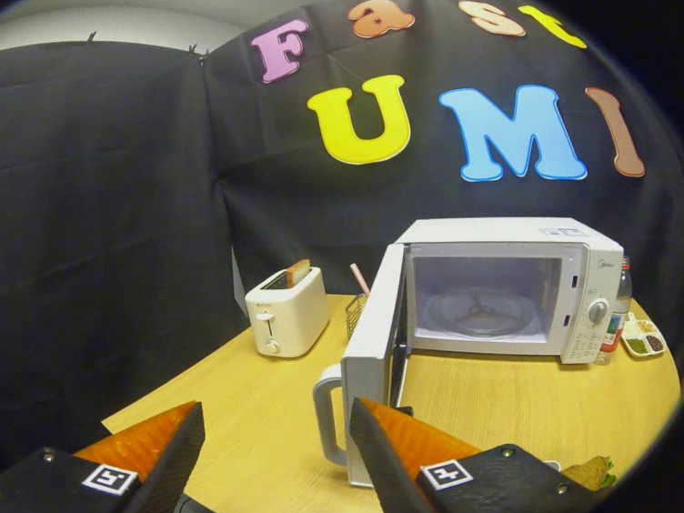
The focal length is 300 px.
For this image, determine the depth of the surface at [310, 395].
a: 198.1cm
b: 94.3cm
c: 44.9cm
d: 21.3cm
c
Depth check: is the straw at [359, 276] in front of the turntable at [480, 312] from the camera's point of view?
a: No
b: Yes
a
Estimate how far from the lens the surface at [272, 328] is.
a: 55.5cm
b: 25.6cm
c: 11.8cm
a
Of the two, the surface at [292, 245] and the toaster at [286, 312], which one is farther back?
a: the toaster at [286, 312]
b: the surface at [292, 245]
b
